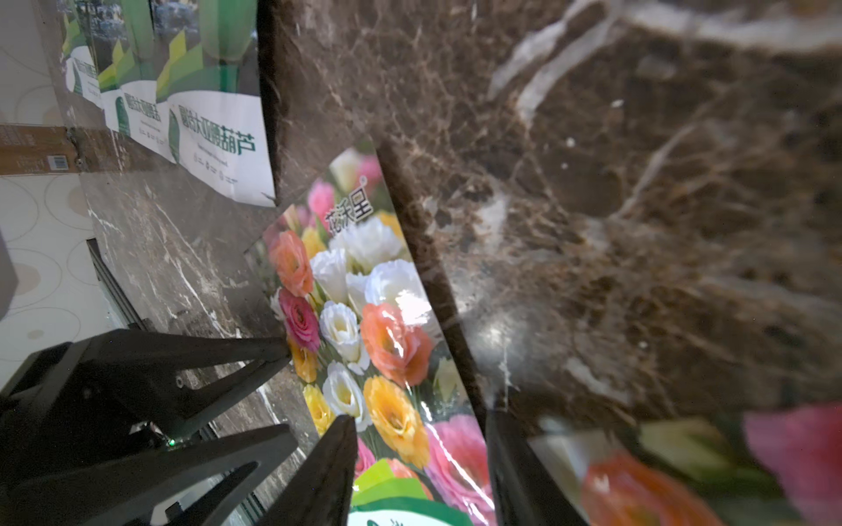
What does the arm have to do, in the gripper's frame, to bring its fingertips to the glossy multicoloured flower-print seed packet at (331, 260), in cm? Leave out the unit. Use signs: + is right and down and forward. (-4, -4, 4)
